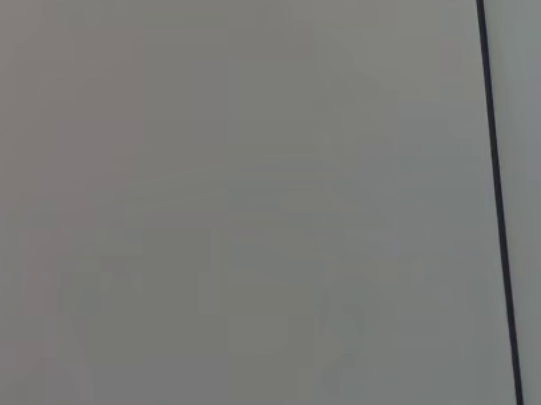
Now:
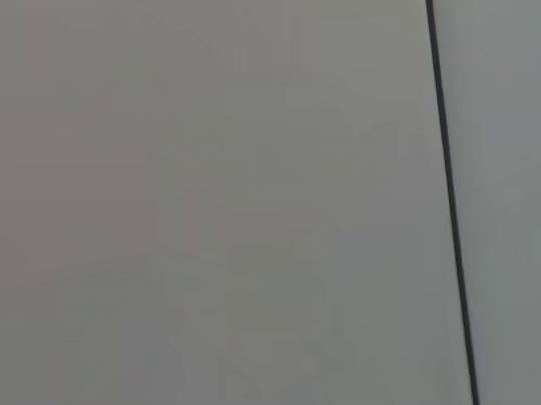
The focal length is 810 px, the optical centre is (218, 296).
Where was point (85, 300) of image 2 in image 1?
[115, 225]
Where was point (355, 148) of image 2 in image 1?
[393, 67]
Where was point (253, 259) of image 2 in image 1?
[286, 182]
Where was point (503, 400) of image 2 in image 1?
[538, 324]
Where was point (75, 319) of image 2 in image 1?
[104, 243]
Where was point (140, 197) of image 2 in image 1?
[171, 120]
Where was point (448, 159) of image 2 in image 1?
[490, 77]
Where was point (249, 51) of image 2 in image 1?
out of view
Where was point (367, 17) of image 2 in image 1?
out of view
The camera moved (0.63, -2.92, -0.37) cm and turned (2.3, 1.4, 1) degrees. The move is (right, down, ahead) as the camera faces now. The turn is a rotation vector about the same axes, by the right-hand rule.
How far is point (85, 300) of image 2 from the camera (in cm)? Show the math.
Same point in image 1: (115, 225)
Lens distortion: small
Without the rotation = (115, 225) rotated by (-2.3, -1.4, -1) degrees = (94, 259)
Disparity in y = 259 − 300 = -41 px
Pixels from centre = 259 − 296 = -37 px
Depth = (focal length × move down − pixels from centre × move ahead) ÷ disparity = (810 × (-2.92) − (-37) × (-0.37)) ÷ (-41) = (-2365.2 − 13.69) ÷ (-41) = -2378.89 ÷ (-41) = 58.0 cm
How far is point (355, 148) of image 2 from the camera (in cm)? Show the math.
Same point in image 1: (393, 67)
Lens distortion: small
Without the rotation = (393, 67) rotated by (-2.3, -1.4, -1) degrees = (367, 100)
Disparity in y = 100 − 148 = -48 px
Pixels from centre = 100 − 296 = -196 px
Depth = (focal length × move down − pixels from centre × move ahead) ÷ disparity = (810 × (-2.92) − (-196) × (-0.37)) ÷ (-48) = (-2365.2 − 72.52) ÷ (-48) = -2437.72 ÷ (-48) = 50.8 cm
